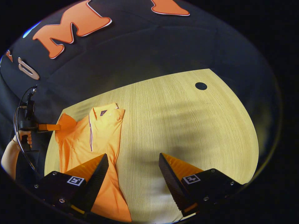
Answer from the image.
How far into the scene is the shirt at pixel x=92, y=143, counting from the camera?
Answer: 13.3 in
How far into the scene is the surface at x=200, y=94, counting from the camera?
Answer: 14.6 in
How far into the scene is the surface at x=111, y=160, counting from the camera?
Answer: 10.8 in
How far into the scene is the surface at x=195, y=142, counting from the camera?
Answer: 10.3 in
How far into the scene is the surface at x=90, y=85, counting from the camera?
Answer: 19.5 in
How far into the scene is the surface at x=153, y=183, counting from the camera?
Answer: 8.3 in
